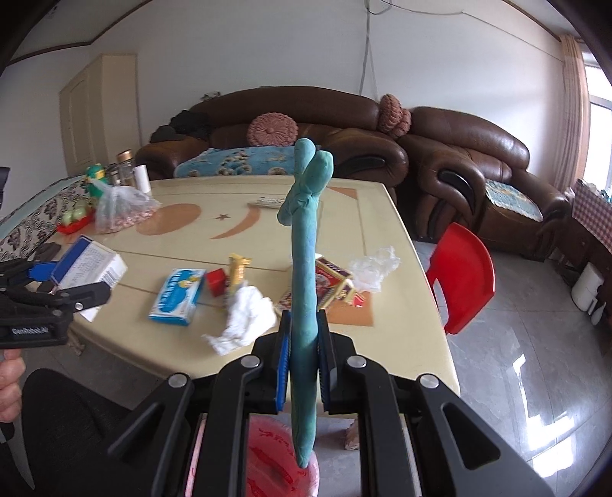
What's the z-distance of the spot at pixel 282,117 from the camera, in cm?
Around 151.6 centimeters.
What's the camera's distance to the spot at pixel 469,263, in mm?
Around 463 millimeters.
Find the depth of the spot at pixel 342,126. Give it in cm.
Around 157.5 centimeters.
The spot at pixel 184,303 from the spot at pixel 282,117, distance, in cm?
Around 164.2 centimeters.
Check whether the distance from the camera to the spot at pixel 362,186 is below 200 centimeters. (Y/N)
Y.
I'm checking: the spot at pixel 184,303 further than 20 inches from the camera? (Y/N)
N.
